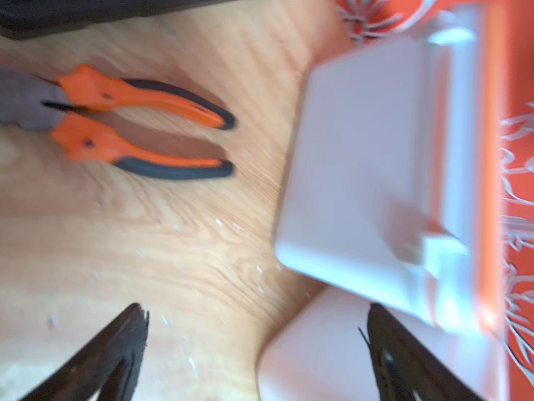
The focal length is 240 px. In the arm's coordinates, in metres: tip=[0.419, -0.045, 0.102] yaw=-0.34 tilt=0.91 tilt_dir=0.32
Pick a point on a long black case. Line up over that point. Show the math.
Long black case: at (132, 1)
Where the gripper would land: (161, 265)
Offset right in the image ≈ -0.028 m
Offset up in the image ≈ 0.139 m
Image right, in the arm's axes = (cos(yaw), sin(yaw)) = (cos(-0.34), sin(-0.34)) = (0.943, -0.333)
Image up, in the arm's axes = (-sin(yaw), cos(yaw)) = (0.333, 0.943)
Move = offset right · image right + offset up · image up = -0.028 · (0.943, -0.333) + 0.139 · (0.333, 0.943) = (0.020, 0.140) m
Goal = tip + move = (0.419, -0.045) + (0.020, 0.140) = (0.439, 0.095) m
Distance to move = √(0.020² + 0.140²) = 0.141 m
Lined up already (within 0.02 m)? 0.141 ≥ 0.02, so no
